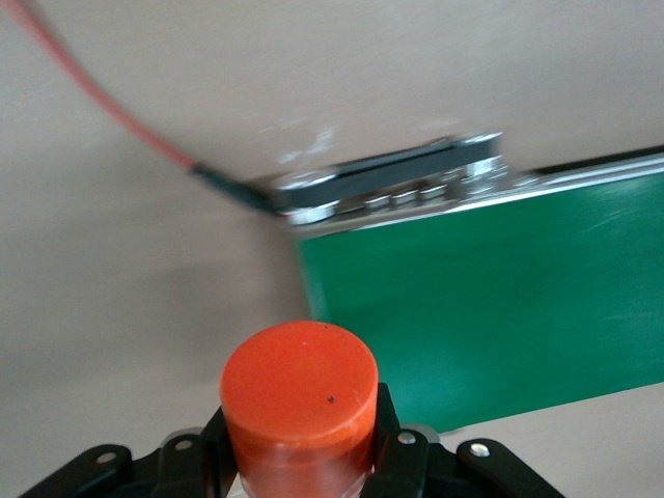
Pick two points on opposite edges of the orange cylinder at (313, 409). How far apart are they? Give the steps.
Real span ≈ 4.2 cm
Edge pixels: (222, 409), (375, 409)
Apparent span = 375 - 222 = 153 px
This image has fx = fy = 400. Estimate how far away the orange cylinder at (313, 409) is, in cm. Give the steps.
Distance = focal length · real span / apparent span = 400 · 4.2 / 153 = 11.0 cm
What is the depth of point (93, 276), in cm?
26.0
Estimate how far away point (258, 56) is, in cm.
22.2
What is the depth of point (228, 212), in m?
0.255
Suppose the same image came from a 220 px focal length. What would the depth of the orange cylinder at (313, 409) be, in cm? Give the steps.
Distance = focal length · real span / apparent span = 220 · 4.2 / 153 = 6.0 cm
